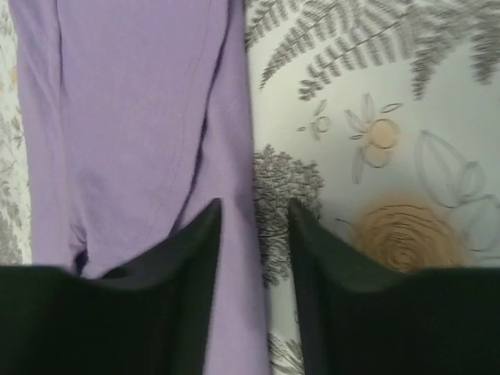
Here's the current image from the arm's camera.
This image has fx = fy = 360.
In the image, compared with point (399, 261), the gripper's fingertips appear higher.
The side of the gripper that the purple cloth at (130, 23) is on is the left.
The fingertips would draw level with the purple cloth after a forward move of 4.9 inches.
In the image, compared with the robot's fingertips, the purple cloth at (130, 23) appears higher.
